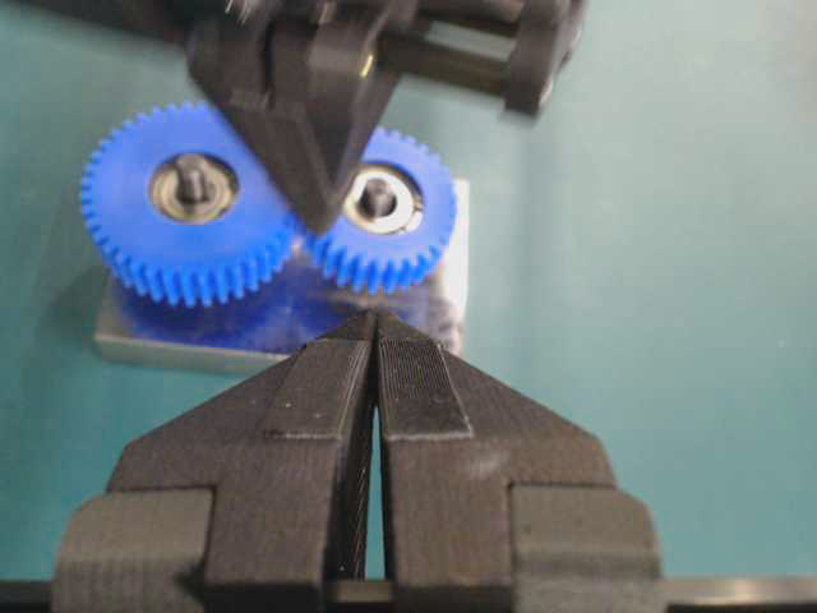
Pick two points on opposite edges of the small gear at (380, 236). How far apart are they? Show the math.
Actual span ~ 6.2 cm
Edges: (349, 285), (434, 154)
Span in pixels = sqrt((434 - 349)**2 + (285 - 154)**2) = 156 px
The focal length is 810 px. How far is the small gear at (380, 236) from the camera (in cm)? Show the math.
Distance = focal length * actual span / span in pixels = 810 * 6.2 / 156 = 32.2 cm
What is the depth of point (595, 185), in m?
0.40
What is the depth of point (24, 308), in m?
0.34
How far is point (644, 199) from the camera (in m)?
0.40
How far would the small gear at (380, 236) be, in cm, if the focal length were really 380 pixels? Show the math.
Distance = focal length * actual span / span in pixels = 380 * 6.2 / 156 = 15.1 cm
